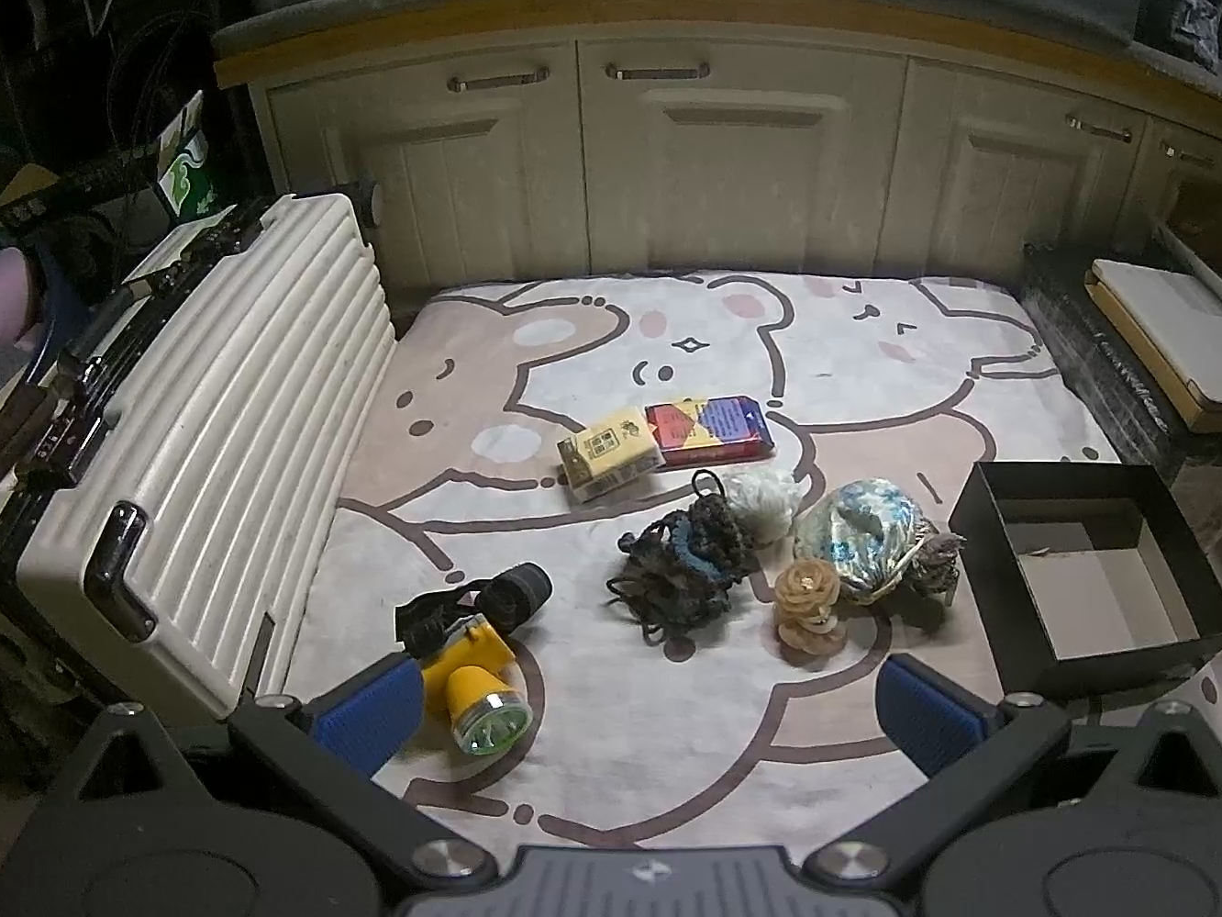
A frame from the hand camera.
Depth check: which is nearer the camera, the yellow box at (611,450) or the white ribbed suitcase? The white ribbed suitcase
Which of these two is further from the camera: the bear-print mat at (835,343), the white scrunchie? The bear-print mat
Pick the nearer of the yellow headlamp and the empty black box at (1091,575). The yellow headlamp
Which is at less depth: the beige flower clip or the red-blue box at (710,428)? The beige flower clip
